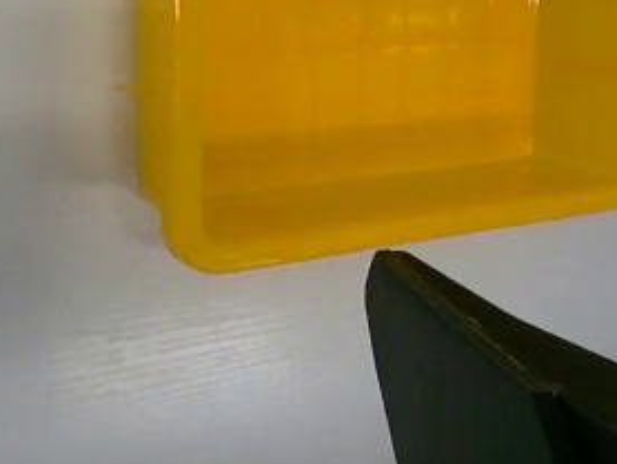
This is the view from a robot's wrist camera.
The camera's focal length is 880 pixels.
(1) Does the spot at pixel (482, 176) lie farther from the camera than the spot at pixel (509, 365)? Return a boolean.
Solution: True
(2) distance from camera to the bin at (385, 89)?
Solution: 40.7 centimeters.
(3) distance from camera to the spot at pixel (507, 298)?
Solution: 48.1 centimeters.
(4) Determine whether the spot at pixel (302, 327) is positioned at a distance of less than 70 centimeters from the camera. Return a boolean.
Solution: True
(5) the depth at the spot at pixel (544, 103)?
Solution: 45.4 centimeters.
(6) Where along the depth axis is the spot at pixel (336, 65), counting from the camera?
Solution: 38.8 centimeters.
